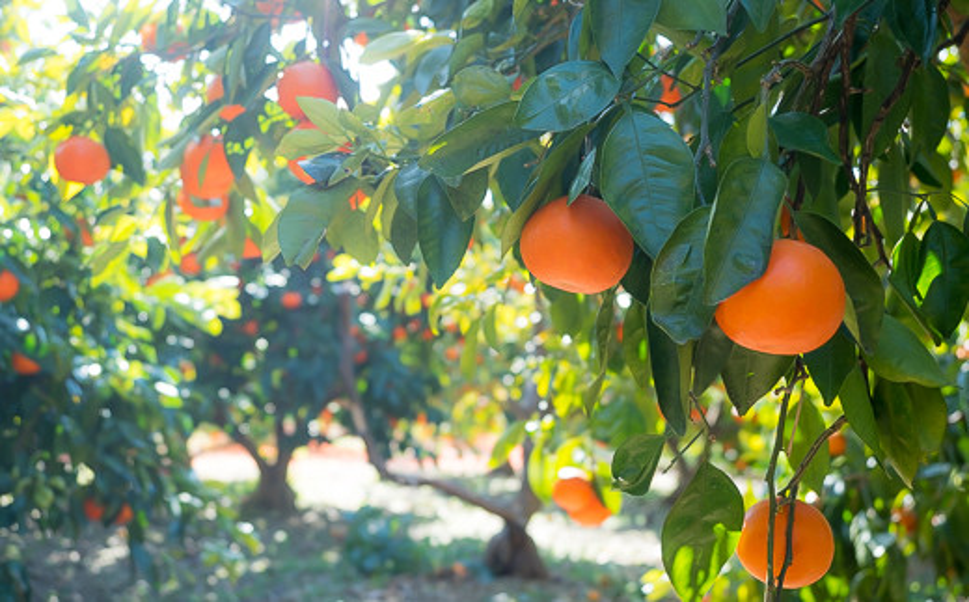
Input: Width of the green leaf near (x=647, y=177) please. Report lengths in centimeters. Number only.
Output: 5.8
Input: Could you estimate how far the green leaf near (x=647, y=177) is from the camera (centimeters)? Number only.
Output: 92.3
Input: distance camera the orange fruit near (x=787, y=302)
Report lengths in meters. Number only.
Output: 0.882
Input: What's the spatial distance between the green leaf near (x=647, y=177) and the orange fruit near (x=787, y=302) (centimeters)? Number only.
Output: 12.0
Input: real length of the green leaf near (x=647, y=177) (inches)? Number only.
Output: 3.6
